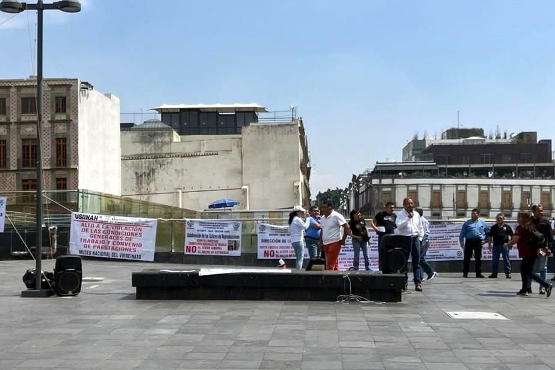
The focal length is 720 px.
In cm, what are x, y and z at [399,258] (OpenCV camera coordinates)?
(218, 131, 1282)

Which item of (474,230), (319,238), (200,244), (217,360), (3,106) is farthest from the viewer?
(3,106)

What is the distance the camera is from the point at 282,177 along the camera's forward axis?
195ft

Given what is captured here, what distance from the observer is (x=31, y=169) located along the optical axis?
50.1 m

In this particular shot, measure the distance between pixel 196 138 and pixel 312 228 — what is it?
1905 inches

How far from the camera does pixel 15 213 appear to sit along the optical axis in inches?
1098

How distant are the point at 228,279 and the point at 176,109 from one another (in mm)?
61347

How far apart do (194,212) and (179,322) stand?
85.6 feet

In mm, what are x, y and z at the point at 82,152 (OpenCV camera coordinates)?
(-13606, -2243, 50220)

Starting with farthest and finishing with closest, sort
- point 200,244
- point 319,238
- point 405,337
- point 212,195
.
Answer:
point 212,195 > point 200,244 > point 319,238 > point 405,337

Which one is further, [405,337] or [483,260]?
[483,260]

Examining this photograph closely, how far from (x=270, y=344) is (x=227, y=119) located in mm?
62581

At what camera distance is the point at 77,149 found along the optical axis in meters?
49.5

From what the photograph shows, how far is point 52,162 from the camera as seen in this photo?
163 ft

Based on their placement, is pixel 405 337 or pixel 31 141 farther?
pixel 31 141

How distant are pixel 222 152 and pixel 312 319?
164ft

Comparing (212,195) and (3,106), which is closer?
(3,106)

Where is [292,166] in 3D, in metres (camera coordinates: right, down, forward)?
(1.21, -1.50, 59.04)

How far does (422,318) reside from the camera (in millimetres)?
10387

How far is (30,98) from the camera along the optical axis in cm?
4946

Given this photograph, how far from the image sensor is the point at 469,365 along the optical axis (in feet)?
23.6

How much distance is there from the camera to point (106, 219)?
80.3ft

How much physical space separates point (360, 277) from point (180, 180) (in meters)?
49.2
